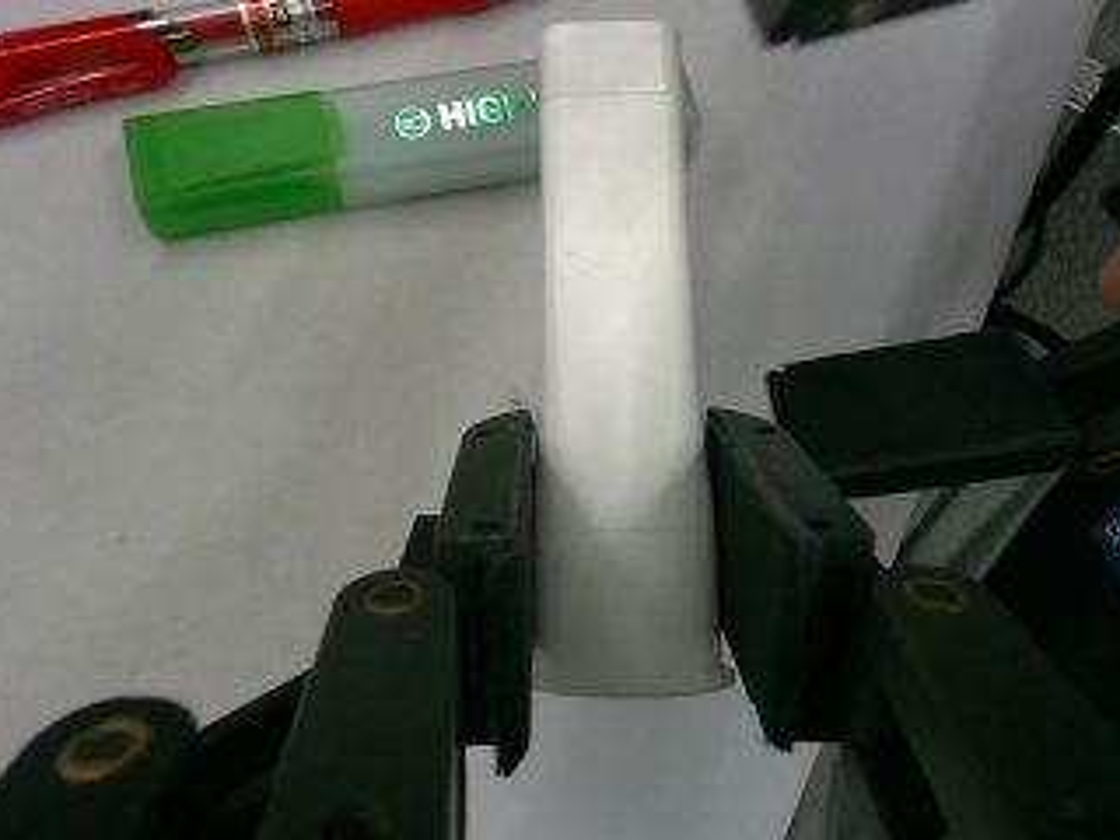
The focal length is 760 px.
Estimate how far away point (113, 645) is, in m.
0.141
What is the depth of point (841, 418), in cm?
11.9
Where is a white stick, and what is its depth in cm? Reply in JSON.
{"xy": [614, 351], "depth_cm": 8.0}
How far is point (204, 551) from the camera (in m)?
0.147
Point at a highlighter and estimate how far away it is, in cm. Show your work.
Position in the image: (320, 148)
Opposite edges: (329, 91), (345, 209)
Apparent span = sqrt((345 - 329)^2 + (209 - 91)^2) = 119 px
Actual span: about 2.4 cm
Distance from the camera = focal length * actual span / apparent span = 760 * 2.4 / 119 = 15.3 cm
